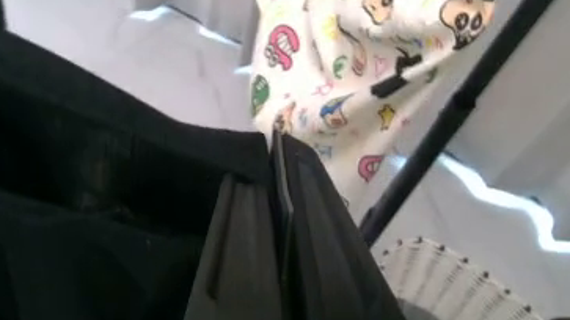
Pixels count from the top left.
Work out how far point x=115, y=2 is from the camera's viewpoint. 63.7 in
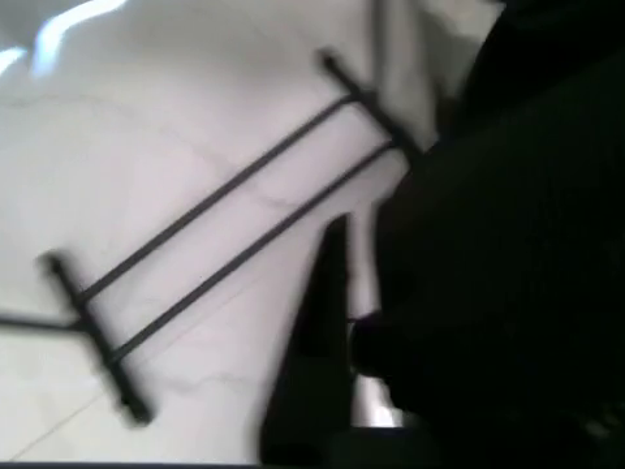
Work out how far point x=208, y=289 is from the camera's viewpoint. 31.4 in
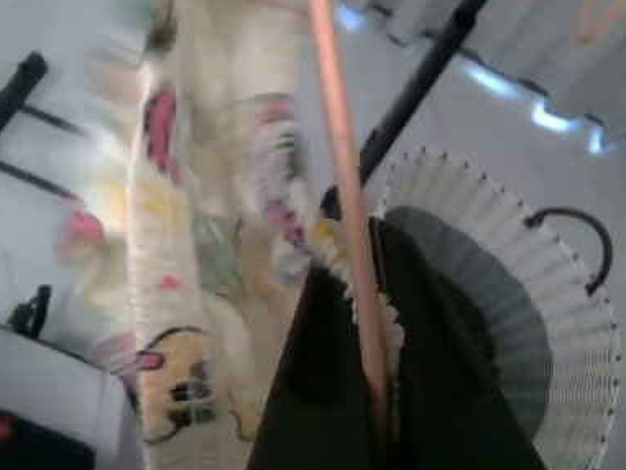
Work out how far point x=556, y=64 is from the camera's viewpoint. 55.4 in
